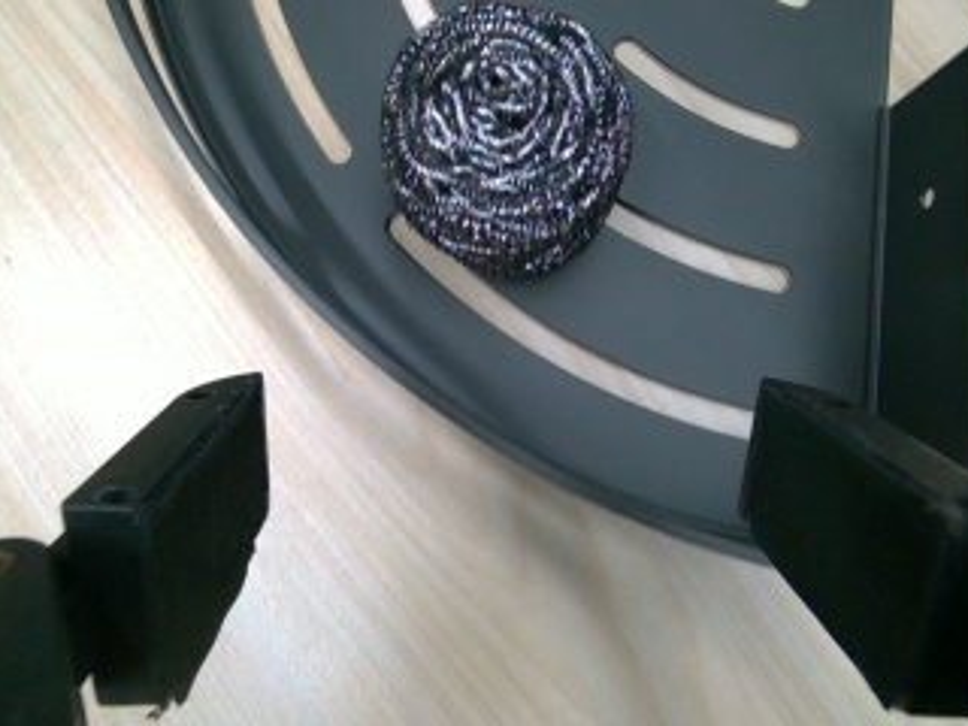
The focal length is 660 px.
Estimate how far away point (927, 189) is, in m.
0.161
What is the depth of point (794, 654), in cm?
17.1
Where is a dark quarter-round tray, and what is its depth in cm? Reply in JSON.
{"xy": [772, 92], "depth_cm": 18.3}
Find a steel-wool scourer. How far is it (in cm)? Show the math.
Pixel: (503, 137)
Endpoints: (382, 139), (630, 139)
Span in the image = 630 - 382 = 248 px
Actual span ≈ 5.7 cm
Distance from the camera = focal length × actual span / span in the image = 660 × 5.7 / 248 = 15.2 cm
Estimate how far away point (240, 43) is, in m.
0.187
